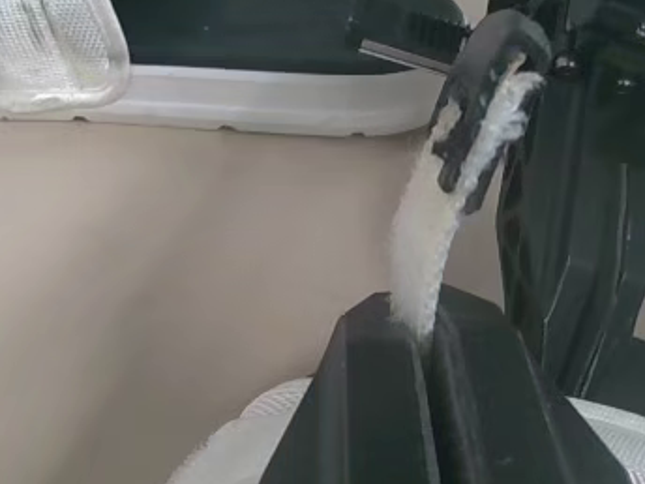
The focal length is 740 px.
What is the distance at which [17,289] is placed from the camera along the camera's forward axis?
0.202 meters

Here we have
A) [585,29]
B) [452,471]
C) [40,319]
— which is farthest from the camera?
[40,319]

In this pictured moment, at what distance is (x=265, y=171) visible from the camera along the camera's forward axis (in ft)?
0.800

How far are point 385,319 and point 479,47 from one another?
0.029 metres

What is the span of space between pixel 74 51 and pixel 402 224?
0.183 m

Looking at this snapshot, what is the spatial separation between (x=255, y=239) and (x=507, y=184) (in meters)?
0.083

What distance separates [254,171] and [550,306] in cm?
12.8

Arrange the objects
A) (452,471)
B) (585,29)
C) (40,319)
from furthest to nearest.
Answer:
(40,319)
(585,29)
(452,471)

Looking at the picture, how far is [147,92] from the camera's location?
24.5 centimetres

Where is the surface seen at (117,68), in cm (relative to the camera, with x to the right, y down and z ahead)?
(-6.4, -5.5, 23.8)

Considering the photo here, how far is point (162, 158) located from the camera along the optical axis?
0.248 meters

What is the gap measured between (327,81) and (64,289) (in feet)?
0.337

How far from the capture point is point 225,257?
21.3 cm

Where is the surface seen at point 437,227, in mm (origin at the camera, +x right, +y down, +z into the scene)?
(12, -1, 76)

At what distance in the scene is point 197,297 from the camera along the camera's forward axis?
20.1 cm

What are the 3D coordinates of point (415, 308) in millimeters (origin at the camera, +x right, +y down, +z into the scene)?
(10, 7, 78)

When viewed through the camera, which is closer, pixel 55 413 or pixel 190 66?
pixel 55 413

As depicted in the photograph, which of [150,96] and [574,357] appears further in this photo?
[150,96]

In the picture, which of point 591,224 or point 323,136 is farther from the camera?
point 323,136

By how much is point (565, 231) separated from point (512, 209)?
1.7 cm

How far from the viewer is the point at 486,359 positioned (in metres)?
0.070

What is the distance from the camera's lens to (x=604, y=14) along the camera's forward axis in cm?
13.8

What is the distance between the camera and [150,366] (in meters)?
0.183
